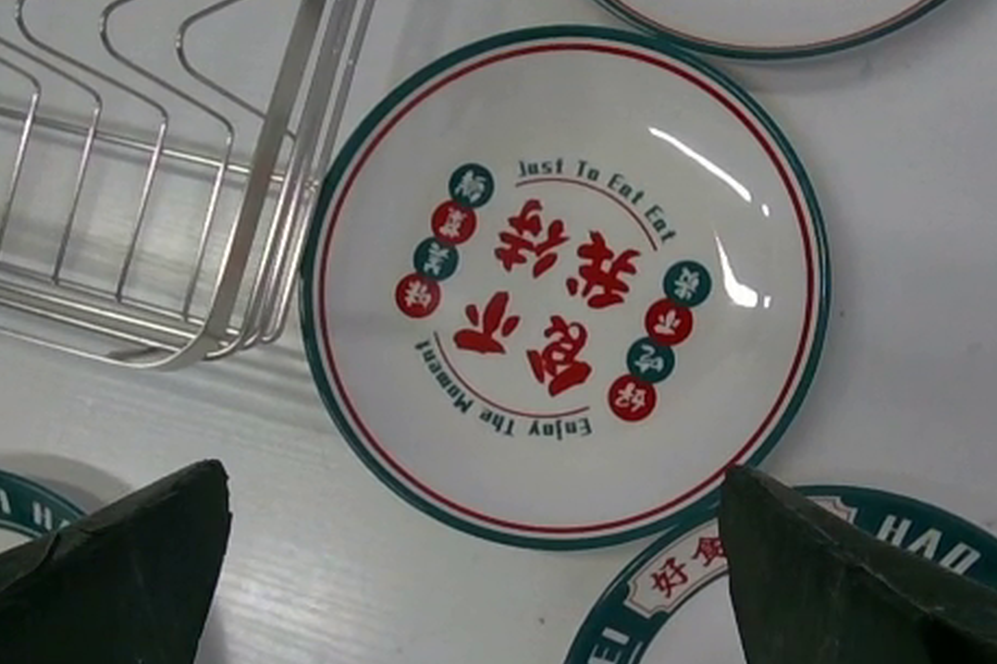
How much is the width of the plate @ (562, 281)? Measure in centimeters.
20.0 centimeters
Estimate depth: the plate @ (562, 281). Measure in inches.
13.5 inches
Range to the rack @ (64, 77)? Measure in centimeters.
37.9 centimeters
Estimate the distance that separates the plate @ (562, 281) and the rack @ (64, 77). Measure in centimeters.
24.2 centimeters
